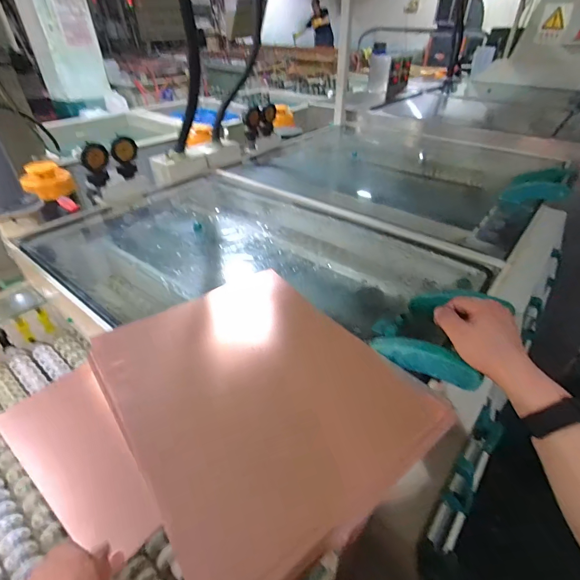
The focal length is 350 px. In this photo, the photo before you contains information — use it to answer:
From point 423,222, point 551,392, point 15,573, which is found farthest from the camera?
point 423,222

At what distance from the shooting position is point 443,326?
46.4 centimetres

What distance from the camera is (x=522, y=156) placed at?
4.415 ft

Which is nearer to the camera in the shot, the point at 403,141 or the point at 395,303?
the point at 395,303

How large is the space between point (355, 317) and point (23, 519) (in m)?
0.638

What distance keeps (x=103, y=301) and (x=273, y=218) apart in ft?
1.726

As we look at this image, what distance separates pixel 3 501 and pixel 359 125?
6.476ft

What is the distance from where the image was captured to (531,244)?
1.049m

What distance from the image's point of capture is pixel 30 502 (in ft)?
1.824

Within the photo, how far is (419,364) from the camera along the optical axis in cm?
47.7

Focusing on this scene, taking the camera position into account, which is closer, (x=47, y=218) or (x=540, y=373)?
(x=540, y=373)

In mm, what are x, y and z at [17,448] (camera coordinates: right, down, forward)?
(-468, 272, 598)

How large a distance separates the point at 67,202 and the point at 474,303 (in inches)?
43.34

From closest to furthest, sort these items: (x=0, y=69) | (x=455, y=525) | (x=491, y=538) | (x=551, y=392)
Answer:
(x=551, y=392) < (x=455, y=525) < (x=491, y=538) < (x=0, y=69)

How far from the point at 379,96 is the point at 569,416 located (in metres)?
2.384

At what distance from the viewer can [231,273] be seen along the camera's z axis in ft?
3.423

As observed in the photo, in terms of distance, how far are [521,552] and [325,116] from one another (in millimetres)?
2034

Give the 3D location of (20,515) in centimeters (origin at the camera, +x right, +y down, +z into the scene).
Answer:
(-41.9, 35.1, 54.1)

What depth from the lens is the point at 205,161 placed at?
118.9 cm

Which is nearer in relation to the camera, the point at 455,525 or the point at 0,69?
the point at 455,525

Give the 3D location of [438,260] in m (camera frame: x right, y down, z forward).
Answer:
(0.325, -0.064, 0.758)

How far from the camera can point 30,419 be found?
64.7 cm

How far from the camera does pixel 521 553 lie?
126.1 centimetres
